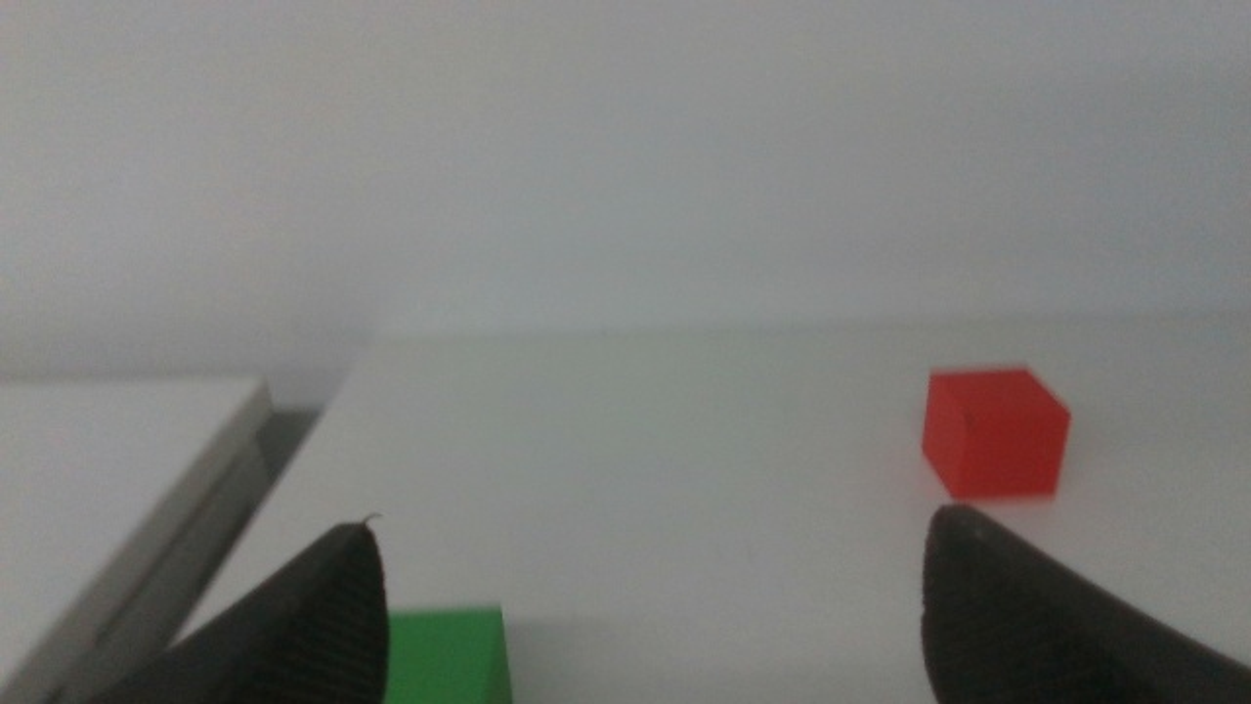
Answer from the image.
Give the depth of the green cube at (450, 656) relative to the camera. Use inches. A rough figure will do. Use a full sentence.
The depth of the green cube at (450, 656) is 12 in.
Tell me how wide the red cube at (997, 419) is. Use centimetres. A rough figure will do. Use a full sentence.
The width across the red cube at (997, 419) works out to 7 cm.
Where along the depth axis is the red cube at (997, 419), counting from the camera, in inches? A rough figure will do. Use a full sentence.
The red cube at (997, 419) sits 17 in from the camera.
